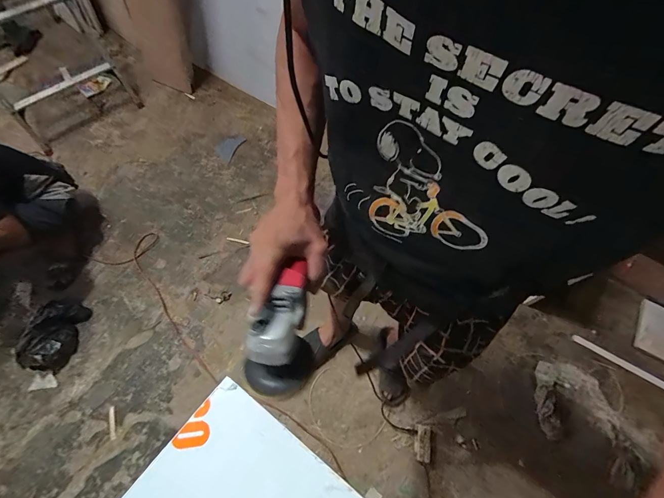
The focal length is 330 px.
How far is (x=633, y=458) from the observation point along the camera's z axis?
1.157 m

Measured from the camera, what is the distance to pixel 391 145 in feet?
0.980

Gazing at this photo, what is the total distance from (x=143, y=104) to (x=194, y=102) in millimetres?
297

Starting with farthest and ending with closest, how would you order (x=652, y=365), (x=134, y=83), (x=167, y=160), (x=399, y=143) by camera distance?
(x=134, y=83) → (x=167, y=160) → (x=652, y=365) → (x=399, y=143)

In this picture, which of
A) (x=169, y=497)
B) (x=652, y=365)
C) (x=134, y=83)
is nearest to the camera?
(x=169, y=497)

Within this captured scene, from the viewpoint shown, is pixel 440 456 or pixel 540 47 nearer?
pixel 540 47

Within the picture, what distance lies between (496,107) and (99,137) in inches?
83.63

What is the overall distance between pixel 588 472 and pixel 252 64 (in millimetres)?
2262

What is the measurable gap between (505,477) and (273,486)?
114.5 cm

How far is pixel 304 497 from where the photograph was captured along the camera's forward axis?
36.0cm

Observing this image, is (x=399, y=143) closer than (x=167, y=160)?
Yes

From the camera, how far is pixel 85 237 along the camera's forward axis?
150.1 centimetres

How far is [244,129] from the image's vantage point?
1799 millimetres

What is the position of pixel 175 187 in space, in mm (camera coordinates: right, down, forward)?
(-772, -306, 1645)

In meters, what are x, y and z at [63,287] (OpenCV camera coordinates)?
(-1.114, 0.159, 1.381)

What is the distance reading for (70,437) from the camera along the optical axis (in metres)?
1.150

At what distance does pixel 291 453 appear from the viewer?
15.00 inches

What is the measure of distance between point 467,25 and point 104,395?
150.3 centimetres

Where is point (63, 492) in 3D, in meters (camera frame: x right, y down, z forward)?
(-0.870, 0.788, 1.078)

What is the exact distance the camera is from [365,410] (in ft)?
3.987

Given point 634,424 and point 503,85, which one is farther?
point 634,424

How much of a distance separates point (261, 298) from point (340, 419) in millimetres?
1007

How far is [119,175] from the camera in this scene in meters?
1.650
